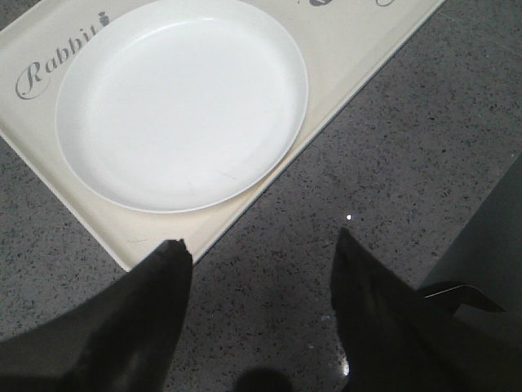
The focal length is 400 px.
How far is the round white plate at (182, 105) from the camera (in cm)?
29.2
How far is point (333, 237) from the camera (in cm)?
25.9
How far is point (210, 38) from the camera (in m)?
0.33
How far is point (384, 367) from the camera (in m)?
0.09
